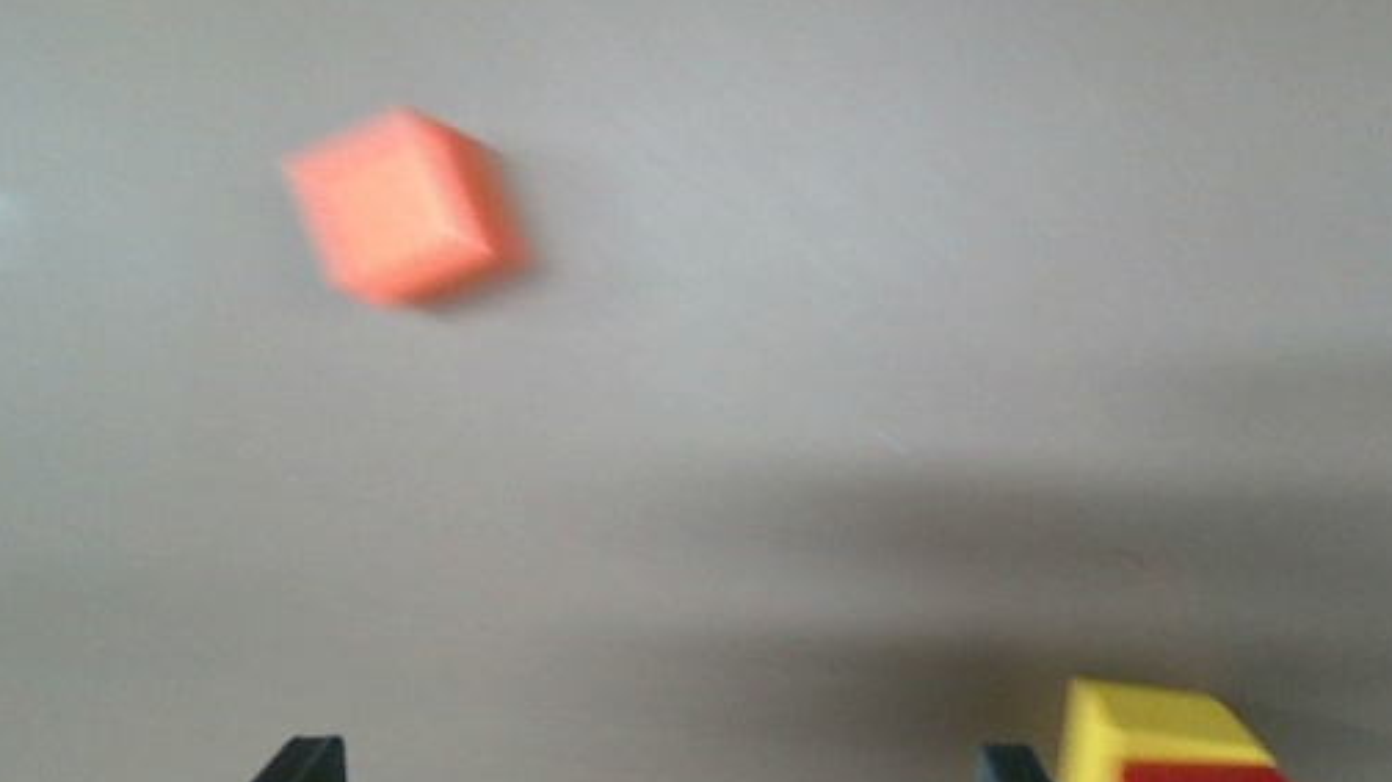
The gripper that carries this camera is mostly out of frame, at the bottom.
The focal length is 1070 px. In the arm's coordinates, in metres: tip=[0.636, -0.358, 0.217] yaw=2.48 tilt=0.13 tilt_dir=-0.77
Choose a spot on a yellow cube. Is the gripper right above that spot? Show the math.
Yellow cube: pixel (1119, 722)
Going straight down, the gripper lands at: (786, 480)
Offset right in the image ≈ 0.112 m
Offset up in the image ≈ -0.072 m
Image right, in the arm's axes = (cos(yaw), sin(yaw)) = (cos(2.48), sin(2.48)) = (-0.789, 0.614)
Image up, in the arm's axes = (-sin(yaw), cos(yaw)) = (-0.614, -0.789)
Move = offset right × image right + offset up × image up = 0.112 × (-0.789, 0.614) + (-0.072) × (-0.614, -0.789) = (-0.044, 0.126) m
Target = tip + move = (0.636, -0.358) + (-0.044, 0.126) = (0.592, -0.232) m
Distance to move = √((-0.044)² + 0.126²) = 0.133 m
Lined up (within 0.02 m)? 0.133 ≥ 0.02, so no
